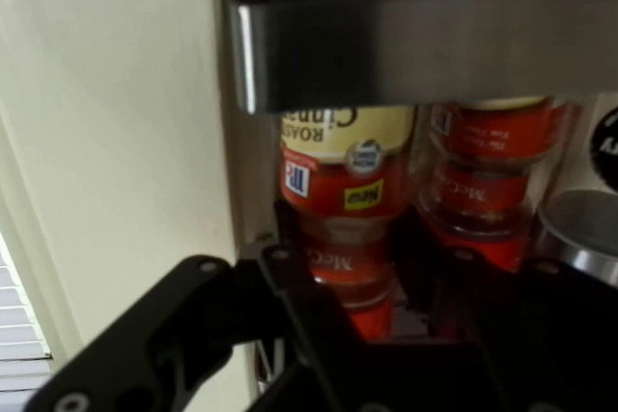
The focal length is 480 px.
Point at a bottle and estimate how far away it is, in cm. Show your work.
Pixel: (341, 189)
Edges: (283, 217), (390, 223)
Size in the image = sqrt((390 - 283)^2 + (223 - 217)^2) = 107 px
Actual size: about 3.4 cm
Depth = focal length * actual size / size in the image = 480 * 3.4 / 107 = 15.3 cm
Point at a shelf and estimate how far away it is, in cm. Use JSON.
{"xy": [452, 46], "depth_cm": 10.7}
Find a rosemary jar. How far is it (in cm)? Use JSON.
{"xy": [609, 223], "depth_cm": 16.5}
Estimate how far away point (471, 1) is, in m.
0.102
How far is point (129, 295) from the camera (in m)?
0.234
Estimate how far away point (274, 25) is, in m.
0.104
